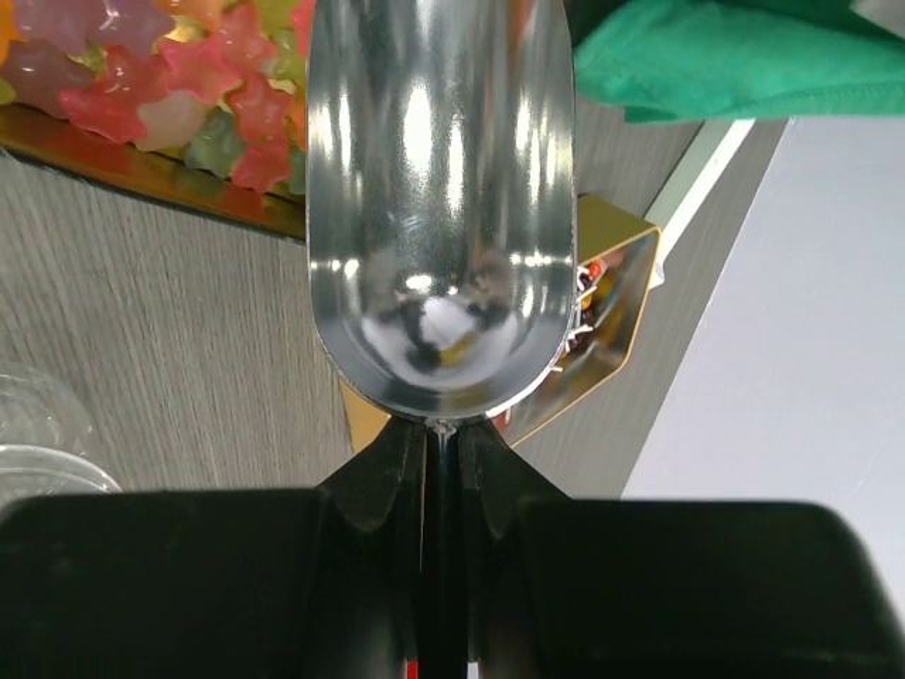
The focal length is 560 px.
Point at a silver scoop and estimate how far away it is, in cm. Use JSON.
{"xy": [441, 99], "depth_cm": 10.5}
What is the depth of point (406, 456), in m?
0.096
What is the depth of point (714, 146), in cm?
37.5
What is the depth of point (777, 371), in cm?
54.0
